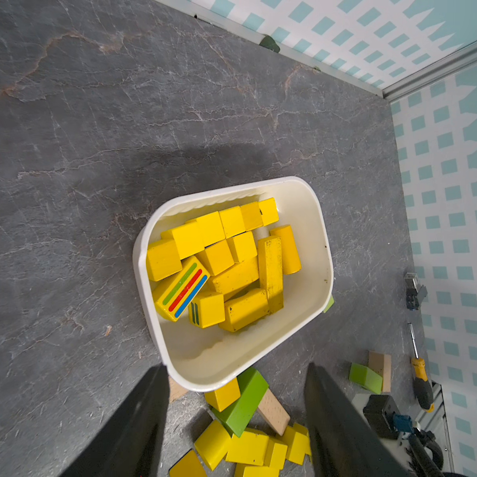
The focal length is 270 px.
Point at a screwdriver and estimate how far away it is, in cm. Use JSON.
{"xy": [423, 388], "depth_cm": 58.7}
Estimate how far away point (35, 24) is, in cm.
23.7
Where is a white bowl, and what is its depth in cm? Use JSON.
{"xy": [205, 356], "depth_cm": 27.7}
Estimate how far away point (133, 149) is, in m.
0.28
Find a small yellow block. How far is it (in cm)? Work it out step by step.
Pixel: (163, 260)
Edges: (156, 241), (166, 276)
Size in the image = √((166 − 156)² + (276 − 241)²) = 36 px
True size ≈ 3.3 cm
Depth = focal length × true size ÷ size in the image = 270 × 3.3 ÷ 36 = 24.8 cm
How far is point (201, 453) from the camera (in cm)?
26.8
